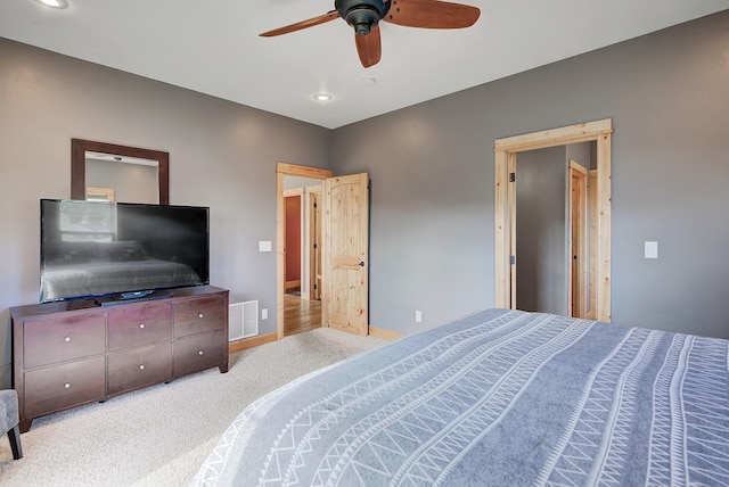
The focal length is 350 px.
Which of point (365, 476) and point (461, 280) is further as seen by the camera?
point (461, 280)

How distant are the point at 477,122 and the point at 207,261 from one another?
2.91 meters

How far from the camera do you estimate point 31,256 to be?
267cm

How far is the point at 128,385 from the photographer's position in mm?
2639

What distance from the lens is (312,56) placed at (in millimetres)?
2824

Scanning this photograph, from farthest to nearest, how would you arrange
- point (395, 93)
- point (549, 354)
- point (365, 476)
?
point (395, 93)
point (549, 354)
point (365, 476)

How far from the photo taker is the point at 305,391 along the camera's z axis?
1031 millimetres

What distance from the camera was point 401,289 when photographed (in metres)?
4.09

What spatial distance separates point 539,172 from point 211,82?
12.7ft

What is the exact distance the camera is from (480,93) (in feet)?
11.1

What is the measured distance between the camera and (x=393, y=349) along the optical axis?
1.38 meters

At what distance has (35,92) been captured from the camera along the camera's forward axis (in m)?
2.67

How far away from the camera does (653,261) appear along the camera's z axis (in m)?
2.51

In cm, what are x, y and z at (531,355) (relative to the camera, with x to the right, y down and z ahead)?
(65, 44, 136)

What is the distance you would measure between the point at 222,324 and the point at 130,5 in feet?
8.07

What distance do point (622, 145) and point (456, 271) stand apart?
1721 mm

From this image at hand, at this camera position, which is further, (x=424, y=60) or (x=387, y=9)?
(x=424, y=60)

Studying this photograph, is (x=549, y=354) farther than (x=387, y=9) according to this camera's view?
No

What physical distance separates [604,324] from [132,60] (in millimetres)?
3864

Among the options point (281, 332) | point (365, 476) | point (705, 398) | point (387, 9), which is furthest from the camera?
point (281, 332)

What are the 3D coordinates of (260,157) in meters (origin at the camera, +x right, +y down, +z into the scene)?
(-1.20, -0.99, 4.04)

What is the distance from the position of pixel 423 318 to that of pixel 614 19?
2.97 metres

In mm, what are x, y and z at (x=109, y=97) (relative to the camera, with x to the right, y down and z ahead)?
(-2186, -1257, 3002)
